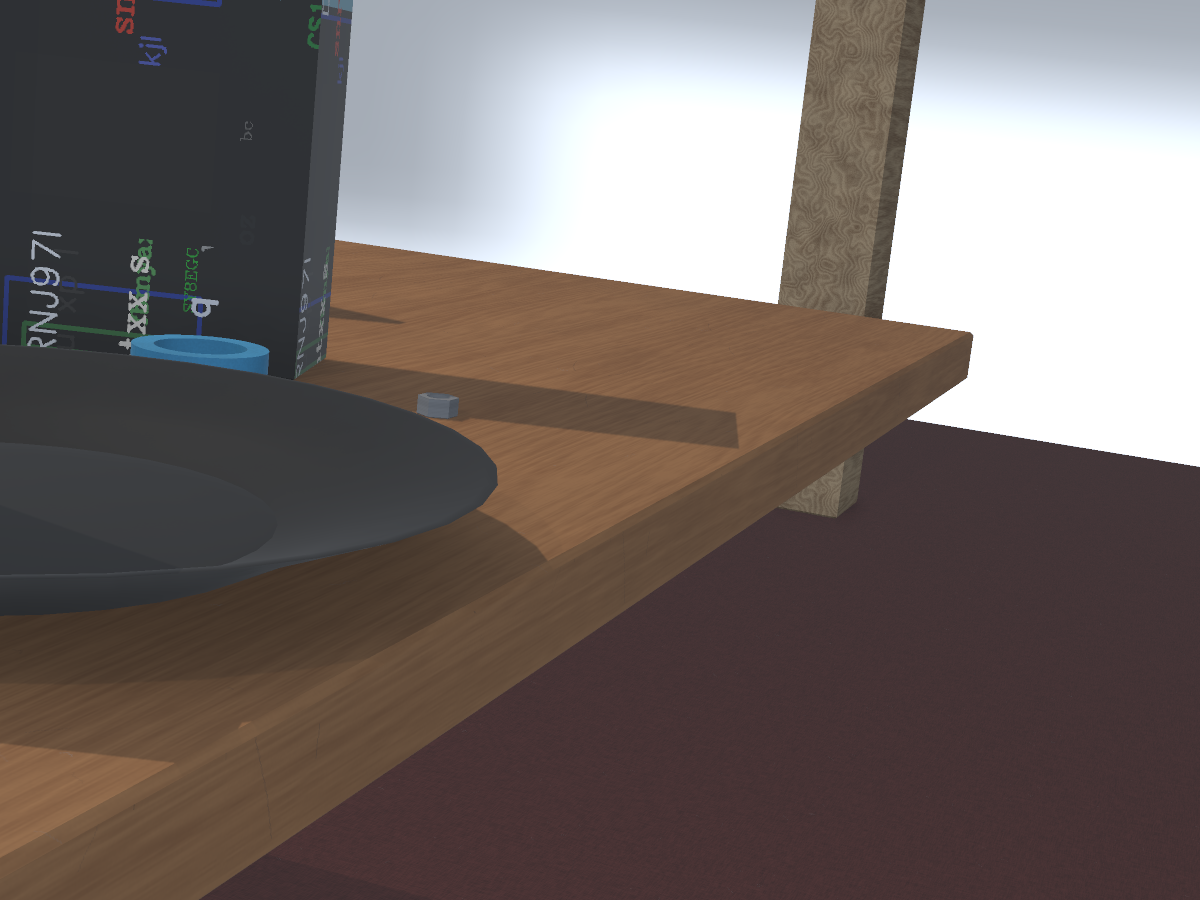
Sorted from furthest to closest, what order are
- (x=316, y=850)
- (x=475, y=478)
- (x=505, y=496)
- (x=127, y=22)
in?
(x=316, y=850), (x=127, y=22), (x=505, y=496), (x=475, y=478)

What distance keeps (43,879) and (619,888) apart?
1635 millimetres

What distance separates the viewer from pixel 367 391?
26.93 inches

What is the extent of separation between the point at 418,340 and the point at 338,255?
13.15 inches

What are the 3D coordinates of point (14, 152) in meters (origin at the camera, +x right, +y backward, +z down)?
(-0.220, -0.678, -0.112)

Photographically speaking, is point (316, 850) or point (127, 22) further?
point (316, 850)

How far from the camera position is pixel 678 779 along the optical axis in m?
2.178

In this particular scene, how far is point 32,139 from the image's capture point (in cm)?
67.7

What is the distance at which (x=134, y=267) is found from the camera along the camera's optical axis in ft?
2.245

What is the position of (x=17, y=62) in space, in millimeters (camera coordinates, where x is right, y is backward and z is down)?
(-216, -672, -144)

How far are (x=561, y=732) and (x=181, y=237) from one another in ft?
5.493

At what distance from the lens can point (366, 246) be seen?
1213 mm

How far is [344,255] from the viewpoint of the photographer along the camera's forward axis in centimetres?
114.3

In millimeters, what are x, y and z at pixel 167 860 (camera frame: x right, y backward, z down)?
(-75, -313, 71)

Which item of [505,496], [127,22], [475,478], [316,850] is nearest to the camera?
[475,478]

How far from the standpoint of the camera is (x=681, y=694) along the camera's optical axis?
2.487m

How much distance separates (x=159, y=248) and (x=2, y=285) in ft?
0.207

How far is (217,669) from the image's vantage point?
36.3 centimetres

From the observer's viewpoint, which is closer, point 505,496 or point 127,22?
point 505,496

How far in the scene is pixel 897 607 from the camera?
3045 mm

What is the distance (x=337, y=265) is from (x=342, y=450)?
1.939 feet

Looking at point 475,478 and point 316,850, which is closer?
point 475,478

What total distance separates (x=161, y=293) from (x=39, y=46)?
0.100 m
